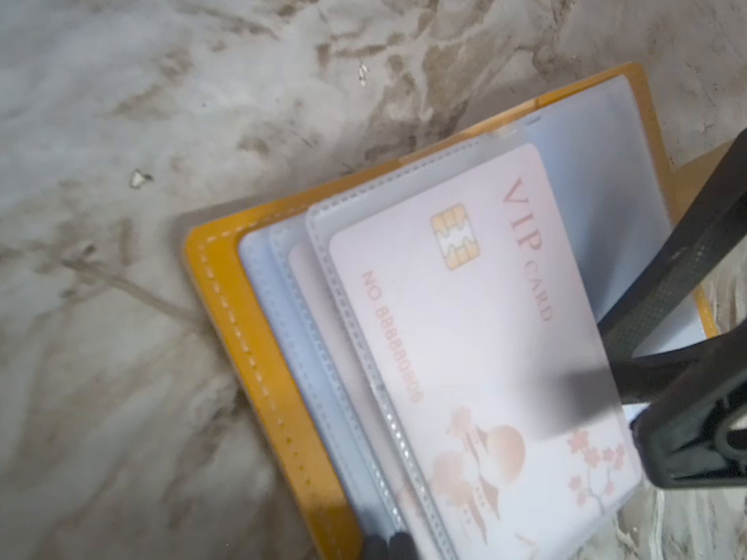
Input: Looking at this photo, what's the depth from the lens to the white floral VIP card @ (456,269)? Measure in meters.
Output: 0.096 meters.
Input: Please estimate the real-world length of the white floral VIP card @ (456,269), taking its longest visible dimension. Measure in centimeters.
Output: 8.5 centimeters.
